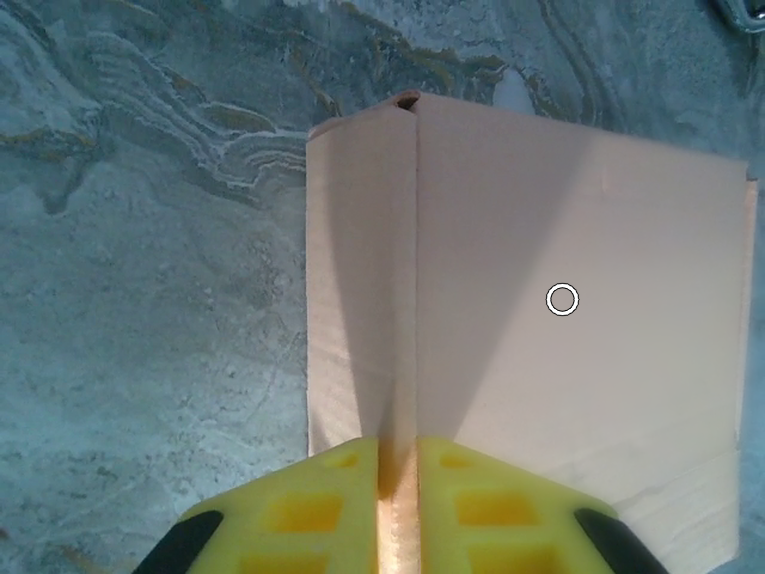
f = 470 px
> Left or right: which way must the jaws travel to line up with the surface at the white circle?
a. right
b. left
a
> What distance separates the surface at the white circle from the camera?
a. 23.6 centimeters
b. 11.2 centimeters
b
